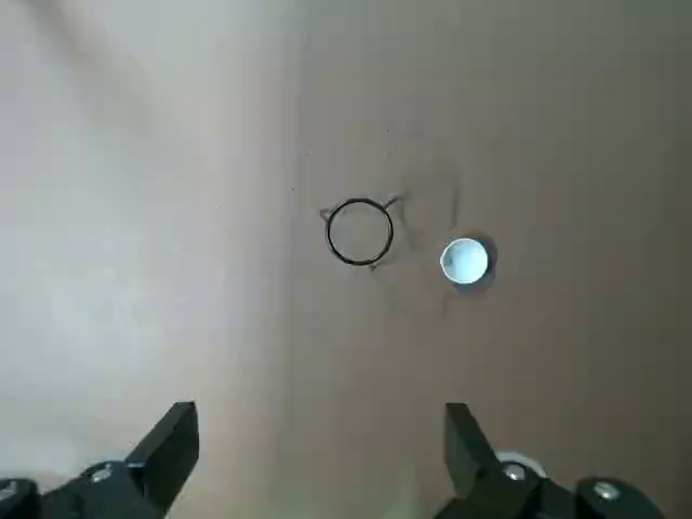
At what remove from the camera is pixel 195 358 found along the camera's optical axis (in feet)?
2.185

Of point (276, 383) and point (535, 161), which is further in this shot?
point (276, 383)

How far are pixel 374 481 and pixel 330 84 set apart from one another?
624mm

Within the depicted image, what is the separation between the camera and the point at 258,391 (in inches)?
26.32

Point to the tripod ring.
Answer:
[360, 230]

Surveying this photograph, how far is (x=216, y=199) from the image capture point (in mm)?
632

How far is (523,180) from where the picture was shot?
2.000 feet

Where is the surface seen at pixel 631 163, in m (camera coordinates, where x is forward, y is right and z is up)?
(0.600, 0.411, 0.141)

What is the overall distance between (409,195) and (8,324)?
0.672m

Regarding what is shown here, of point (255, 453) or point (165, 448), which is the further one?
point (255, 453)

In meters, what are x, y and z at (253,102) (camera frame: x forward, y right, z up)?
(0.611, -0.138, 0.233)

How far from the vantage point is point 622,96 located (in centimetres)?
58.9

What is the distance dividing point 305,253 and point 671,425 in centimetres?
62.7

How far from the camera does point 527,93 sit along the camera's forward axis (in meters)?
0.594

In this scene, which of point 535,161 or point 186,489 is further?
point 186,489

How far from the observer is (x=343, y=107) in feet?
1.992

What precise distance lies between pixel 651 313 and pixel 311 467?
1.903ft

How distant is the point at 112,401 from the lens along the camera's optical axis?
680 mm
